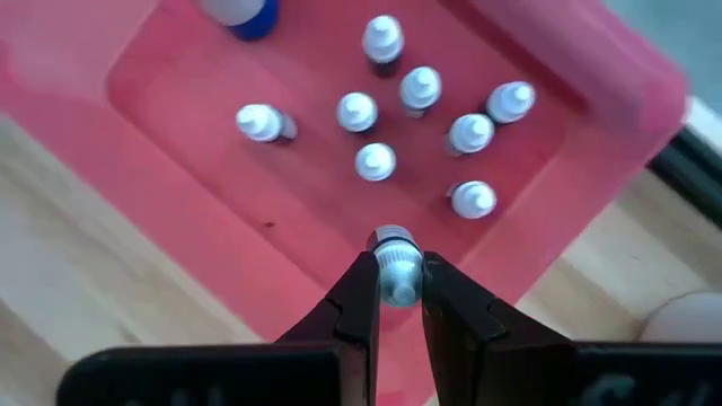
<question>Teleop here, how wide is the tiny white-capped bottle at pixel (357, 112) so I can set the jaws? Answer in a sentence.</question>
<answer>My estimate is 19mm.</answer>
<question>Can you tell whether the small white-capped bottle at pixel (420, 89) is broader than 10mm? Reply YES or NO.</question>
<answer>YES</answer>
